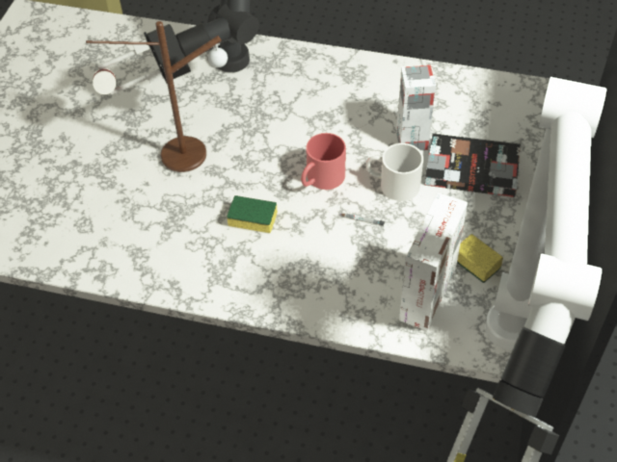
Guess how far the box at (415, 106) is from the lens. Report lengths in feet. -> Approx. 6.6 feet.
Need to know the nearer one: the ball at (217, 58) or the surface at (552, 297). -> The surface at (552, 297).
the depth at the bottle at (104, 81) in feet? -> Approx. 6.5 feet.
